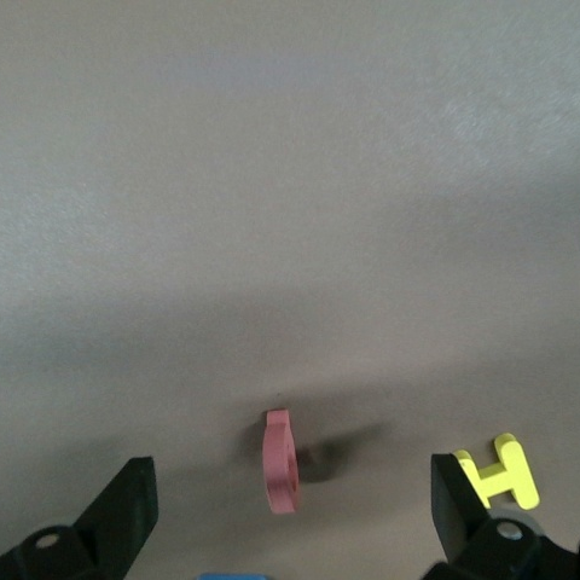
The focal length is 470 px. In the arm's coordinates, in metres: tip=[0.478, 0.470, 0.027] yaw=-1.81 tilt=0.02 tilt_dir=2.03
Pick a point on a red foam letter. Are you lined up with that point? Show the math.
Red foam letter: pixel (280, 459)
Going straight down, the gripper lands at: (297, 443)
Gap right in the picture ≈ -0.005 m
Gap up in the picture ≈ -0.001 m
Picture right, in the arm's axes = (cos(yaw), sin(yaw)) = (cos(-1.81), sin(-1.81)) = (-0.237, -0.972)
Picture up, in the arm's axes = (-sin(yaw), cos(yaw)) = (0.972, -0.237)
Move = gap right × picture right + gap up × picture up = -0.005 × (-0.237, -0.972) + (-0.001) × (0.972, -0.237) = (0.000, 0.005) m
Target = tip + move = (0.478, 0.470) + (0.000, 0.005) = (0.478, 0.475) m
Distance to move = √(0.000² + 0.005²) = 0.005 m
Lined up (within 0.02 m)? 0.005 < 0.02, so yes
